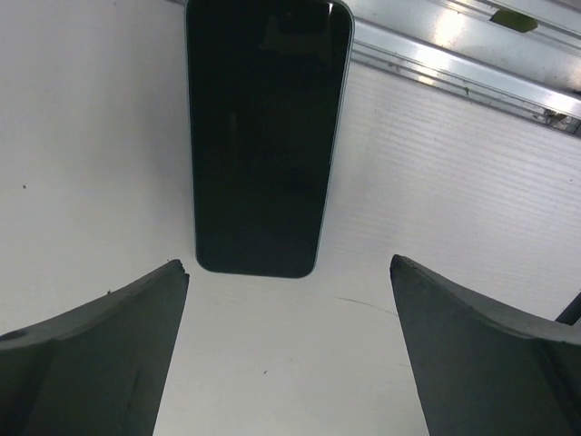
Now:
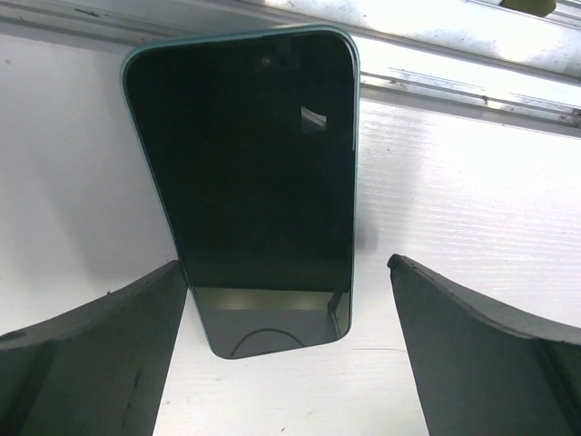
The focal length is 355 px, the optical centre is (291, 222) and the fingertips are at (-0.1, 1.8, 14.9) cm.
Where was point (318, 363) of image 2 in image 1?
[302, 307]
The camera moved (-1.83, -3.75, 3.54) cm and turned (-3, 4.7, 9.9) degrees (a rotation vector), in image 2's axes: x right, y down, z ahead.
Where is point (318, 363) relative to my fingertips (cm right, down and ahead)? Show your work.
Match in image 1: (302, 307)
Lens distortion: small
Without the rotation = (302, 307) rotated by (3, -4.7, -9.9) degrees = (286, 287)
Parallax in y = 287 − 363 = -76 px
Pixels from centre = 287 − 222 = 65 px
Depth = (focal length × move down − pixels from centre × move ahead) ÷ parallax = (355 × (-3.75) − 65 × 3.54) ÷ (-76) = (-1331.25 − 230.1) ÷ (-76) = -1561.35 ÷ (-76) = 20.5 cm
Right of the camera = (x − centre x) × depth ÷ focal length = (318 − 291) × 20.5 ÷ 355 = 1.6 cm
Down from the camera = (y − centre y) × depth ÷ focal length = (363 − 222) × 20.5 ÷ 355 = 8.1 cm
From the fingertips = (right, down, depth) − fingertips = (1.6, 8.1, 20.5) − (-0.1, 1.8, 14.9) = (1.7, 6.3, 5.6) cm
If I closed now, would that point be between the fingertips? no
